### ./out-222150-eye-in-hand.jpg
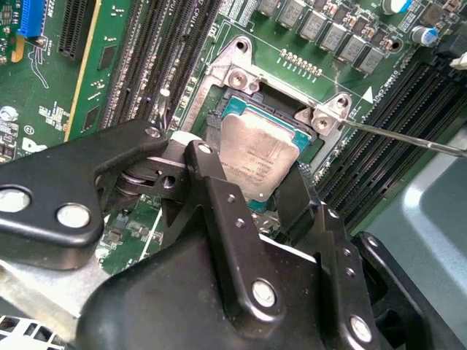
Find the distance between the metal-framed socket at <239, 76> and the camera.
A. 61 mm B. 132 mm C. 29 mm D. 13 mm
B. 132 mm
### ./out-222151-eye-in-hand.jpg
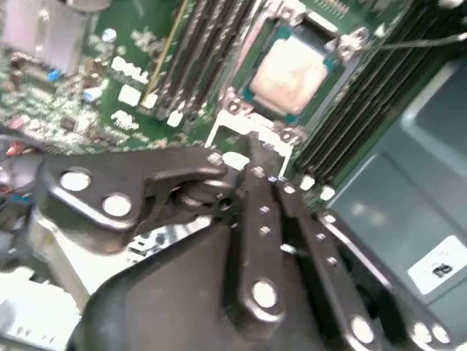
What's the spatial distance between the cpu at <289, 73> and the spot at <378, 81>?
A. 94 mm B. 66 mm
B. 66 mm
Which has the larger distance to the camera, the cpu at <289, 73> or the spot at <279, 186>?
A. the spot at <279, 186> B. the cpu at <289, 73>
B. the cpu at <289, 73>
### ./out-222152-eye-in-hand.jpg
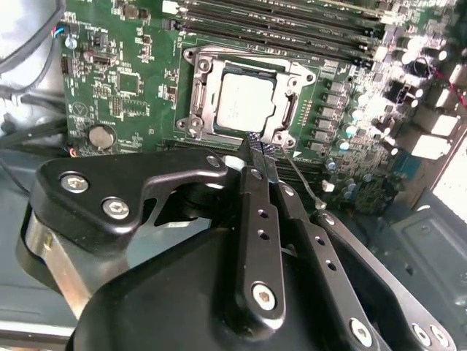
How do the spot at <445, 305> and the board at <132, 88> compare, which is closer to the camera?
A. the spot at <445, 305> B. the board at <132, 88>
A. the spot at <445, 305>
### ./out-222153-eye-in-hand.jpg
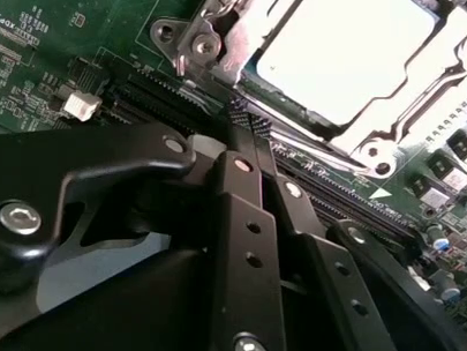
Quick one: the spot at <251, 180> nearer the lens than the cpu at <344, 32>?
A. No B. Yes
B. Yes
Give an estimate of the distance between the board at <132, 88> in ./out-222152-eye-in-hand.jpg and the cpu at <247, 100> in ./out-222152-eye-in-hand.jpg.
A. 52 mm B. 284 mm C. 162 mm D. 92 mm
D. 92 mm
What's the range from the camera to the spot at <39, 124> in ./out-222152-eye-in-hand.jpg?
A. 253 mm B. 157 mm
A. 253 mm
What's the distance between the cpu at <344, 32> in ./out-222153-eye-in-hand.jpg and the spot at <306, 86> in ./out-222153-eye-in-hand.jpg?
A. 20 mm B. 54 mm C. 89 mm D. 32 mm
A. 20 mm
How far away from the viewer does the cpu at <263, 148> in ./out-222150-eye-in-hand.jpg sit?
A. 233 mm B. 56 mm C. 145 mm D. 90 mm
C. 145 mm
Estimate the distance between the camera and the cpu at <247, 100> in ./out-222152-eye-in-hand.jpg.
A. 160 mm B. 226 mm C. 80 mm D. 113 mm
B. 226 mm
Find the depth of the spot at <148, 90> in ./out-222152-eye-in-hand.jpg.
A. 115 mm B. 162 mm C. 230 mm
C. 230 mm
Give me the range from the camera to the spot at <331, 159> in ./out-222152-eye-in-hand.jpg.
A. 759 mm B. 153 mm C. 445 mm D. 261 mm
D. 261 mm
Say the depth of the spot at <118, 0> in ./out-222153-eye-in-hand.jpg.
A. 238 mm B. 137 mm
B. 137 mm
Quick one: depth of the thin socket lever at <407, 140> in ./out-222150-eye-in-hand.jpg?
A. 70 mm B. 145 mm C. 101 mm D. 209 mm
C. 101 mm
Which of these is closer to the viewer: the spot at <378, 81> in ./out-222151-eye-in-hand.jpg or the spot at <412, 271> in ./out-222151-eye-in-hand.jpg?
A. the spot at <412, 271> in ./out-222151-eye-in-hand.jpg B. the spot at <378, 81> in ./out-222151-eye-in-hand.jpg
A. the spot at <412, 271> in ./out-222151-eye-in-hand.jpg
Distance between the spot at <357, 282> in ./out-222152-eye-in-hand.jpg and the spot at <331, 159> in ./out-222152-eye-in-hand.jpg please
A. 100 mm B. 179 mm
B. 179 mm
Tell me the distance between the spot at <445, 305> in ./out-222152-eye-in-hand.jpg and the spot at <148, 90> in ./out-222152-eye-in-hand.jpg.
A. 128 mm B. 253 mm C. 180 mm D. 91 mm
B. 253 mm
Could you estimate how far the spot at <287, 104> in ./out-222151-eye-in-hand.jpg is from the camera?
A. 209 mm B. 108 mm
A. 209 mm
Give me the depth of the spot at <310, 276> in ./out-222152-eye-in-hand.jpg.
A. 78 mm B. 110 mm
A. 78 mm
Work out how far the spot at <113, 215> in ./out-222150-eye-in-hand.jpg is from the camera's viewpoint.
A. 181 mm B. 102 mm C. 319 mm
A. 181 mm
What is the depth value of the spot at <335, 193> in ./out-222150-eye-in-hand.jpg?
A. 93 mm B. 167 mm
B. 167 mm
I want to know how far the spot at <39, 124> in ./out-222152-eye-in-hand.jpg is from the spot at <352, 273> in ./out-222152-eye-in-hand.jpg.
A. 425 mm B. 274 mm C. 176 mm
B. 274 mm
